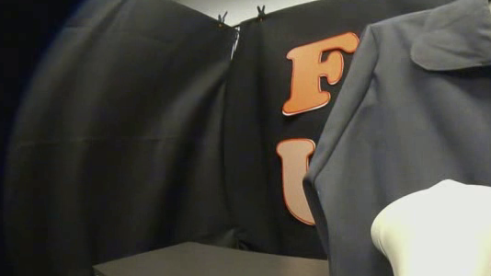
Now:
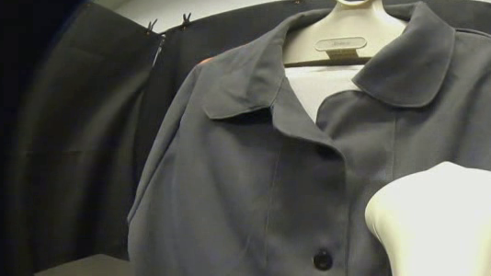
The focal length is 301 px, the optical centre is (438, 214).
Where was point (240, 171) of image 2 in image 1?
[476, 121]
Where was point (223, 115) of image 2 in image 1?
[446, 67]
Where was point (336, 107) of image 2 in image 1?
out of view
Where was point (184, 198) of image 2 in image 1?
[397, 146]
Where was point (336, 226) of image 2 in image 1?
out of view
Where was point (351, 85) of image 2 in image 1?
out of view
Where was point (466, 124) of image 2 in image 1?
out of view
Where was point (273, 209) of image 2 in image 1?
out of view
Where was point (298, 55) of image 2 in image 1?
out of view
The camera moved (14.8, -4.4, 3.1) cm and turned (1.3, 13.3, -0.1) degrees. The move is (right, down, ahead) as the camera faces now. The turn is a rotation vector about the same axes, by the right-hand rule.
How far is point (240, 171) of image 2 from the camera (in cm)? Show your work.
Same point in image 1: (476, 121)
Lens distortion: too large to triangulate
Depth ≈ 22.0 cm
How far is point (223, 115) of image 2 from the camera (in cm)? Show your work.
Same point in image 1: (446, 67)
Lens distortion: too large to triangulate
Depth ≈ 21.6 cm
